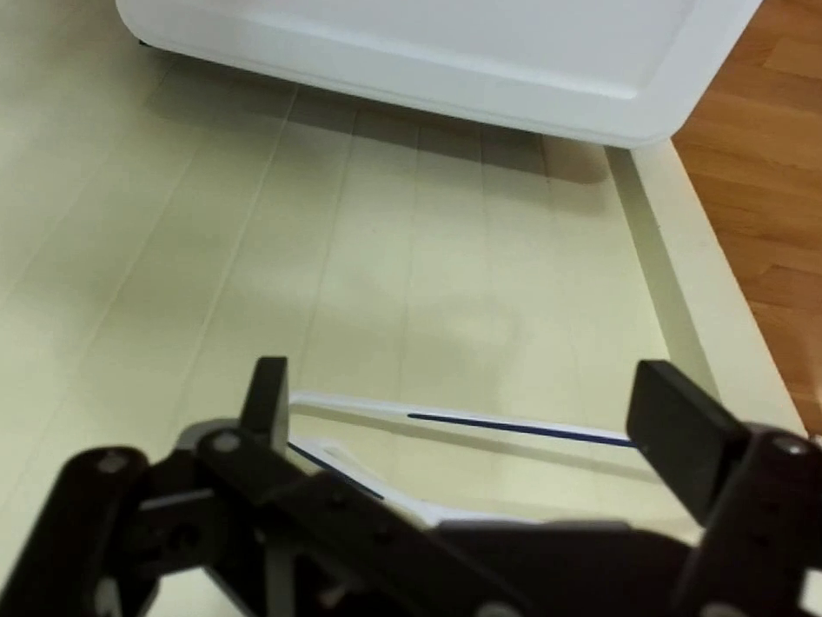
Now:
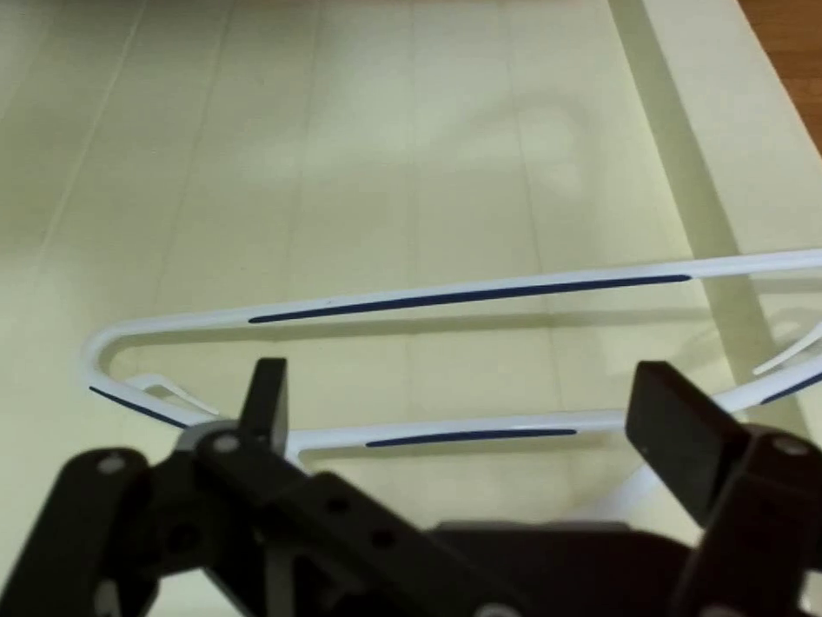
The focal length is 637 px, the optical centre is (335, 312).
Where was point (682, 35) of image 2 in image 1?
[691, 274]
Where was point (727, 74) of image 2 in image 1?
[723, 311]
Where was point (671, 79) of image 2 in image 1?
[685, 306]
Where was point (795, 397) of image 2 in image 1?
hidden
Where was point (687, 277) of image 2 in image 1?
hidden
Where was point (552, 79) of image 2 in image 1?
[591, 282]
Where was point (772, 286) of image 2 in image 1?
hidden
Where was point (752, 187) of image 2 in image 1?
[743, 398]
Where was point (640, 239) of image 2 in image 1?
hidden
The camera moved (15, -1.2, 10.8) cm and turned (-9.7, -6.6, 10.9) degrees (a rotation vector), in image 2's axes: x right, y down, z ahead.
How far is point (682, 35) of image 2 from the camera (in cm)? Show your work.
Match in image 1: (691, 274)
Lens distortion: small
Corrected for the turn = (691, 274) rotated by (9.7, 6.6, -10.9) degrees = (783, 74)
Shift in x = 783 - 682 = 101 px
Pixels from centre = 783 - 335 = 448 px
Depth = (focal length * move right - pixels from centre * move ahead) / shift = (637 * 15 - 448 * 10.8) / 101 = (9555 - 4838.4) / 101 = 4716.6 / 101 = 46.7 cm
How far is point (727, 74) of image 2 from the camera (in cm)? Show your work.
Match in image 1: (723, 311)
Lens distortion: small
Corrected for the turn = (723, 311) rotated by (9.7, 6.6, -10.9) degrees = (824, 108)
Shift in x = 824 - 727 = 97 px
Pixels from centre = 824 - 335 = 489 px
Depth = (focal length * move right - pixels from centre * move ahead) / shift = (637 * 15 - 489 * 10.8) / 97 = (9555 - 5281.2) / 97 = 4273.8 / 97 = 44.1 cm
